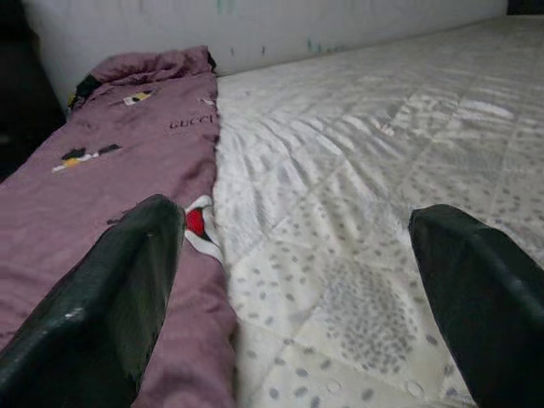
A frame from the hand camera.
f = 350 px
[INFO] farther from camera (point x=511, y=121 vs point x=240, y=350): Point x=511, y=121.
[INFO] point x=499, y=137 depth from viewpoint: 0.485 meters.
[INFO] depth to point x=221, y=383: 0.196 meters.
[INFO] depth at point x=26, y=235: 0.428 meters.
[INFO] point x=283, y=349 camera depth: 0.250 meters.
[INFO] point x=283, y=349 to point x=221, y=383 dist: 0.066 meters.
[INFO] point x=377, y=212 distance to camera: 0.379 meters.
